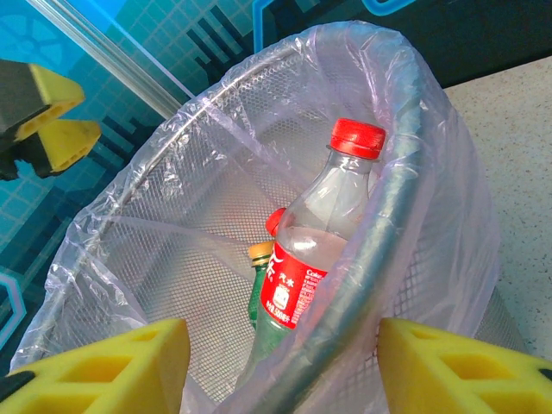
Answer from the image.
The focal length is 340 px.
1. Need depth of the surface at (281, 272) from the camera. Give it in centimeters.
Approx. 20.6 centimeters.
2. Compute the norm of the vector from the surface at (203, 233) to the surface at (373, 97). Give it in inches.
Approx. 8.5 inches.
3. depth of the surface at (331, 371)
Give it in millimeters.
Approx. 75 millimeters.
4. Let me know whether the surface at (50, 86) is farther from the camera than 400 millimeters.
No.
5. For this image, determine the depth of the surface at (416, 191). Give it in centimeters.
Approx. 8.5 centimeters.
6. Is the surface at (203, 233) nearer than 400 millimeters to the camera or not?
Yes.
